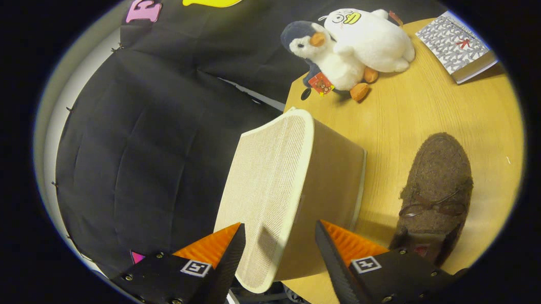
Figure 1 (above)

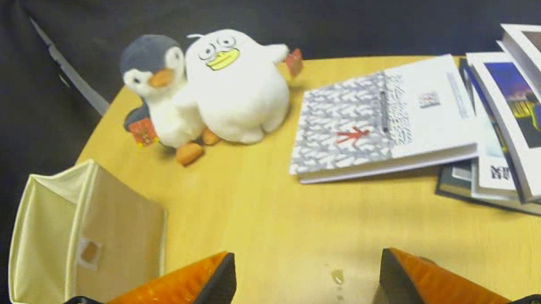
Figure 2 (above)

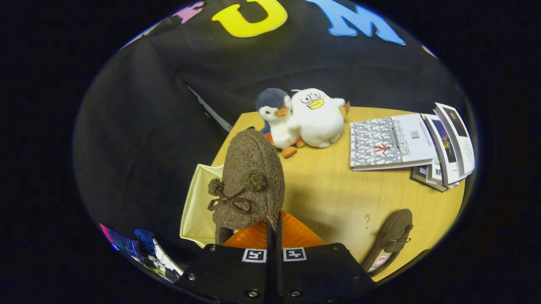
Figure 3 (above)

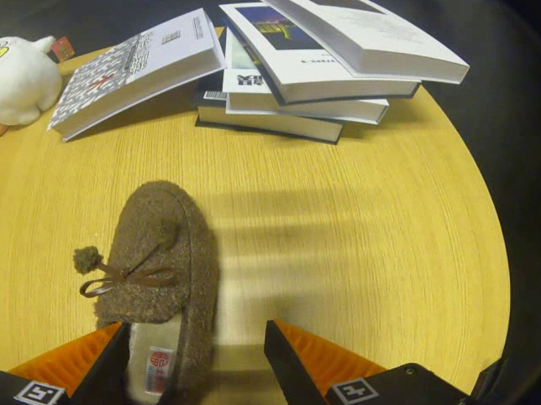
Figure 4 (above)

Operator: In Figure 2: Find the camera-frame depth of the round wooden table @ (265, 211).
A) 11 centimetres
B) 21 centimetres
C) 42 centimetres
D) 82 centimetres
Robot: C)
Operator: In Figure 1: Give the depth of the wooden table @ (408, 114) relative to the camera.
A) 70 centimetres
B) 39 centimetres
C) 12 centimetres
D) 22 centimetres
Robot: D)
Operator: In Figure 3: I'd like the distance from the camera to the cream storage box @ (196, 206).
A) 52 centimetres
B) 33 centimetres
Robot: B)
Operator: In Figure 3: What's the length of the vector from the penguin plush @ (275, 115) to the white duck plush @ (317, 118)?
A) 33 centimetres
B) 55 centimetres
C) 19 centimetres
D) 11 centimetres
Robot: D)
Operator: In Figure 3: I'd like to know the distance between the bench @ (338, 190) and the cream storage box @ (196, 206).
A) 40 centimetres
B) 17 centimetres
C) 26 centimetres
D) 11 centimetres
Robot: A)
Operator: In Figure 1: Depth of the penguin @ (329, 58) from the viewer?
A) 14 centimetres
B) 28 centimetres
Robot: B)
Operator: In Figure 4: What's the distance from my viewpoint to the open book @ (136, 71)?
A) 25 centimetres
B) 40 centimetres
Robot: A)
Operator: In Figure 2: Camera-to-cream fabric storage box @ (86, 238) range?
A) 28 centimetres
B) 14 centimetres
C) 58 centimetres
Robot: A)
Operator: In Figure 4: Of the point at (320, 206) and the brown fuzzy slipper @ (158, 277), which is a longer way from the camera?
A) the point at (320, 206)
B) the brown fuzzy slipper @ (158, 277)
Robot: A)
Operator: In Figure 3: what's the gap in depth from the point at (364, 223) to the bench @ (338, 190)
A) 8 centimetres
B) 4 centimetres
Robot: A)
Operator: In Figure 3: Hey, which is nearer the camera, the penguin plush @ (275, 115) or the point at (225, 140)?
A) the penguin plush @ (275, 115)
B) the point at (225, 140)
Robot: A)
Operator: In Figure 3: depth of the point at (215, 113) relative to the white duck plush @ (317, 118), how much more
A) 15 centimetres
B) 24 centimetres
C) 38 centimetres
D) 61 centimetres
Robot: D)
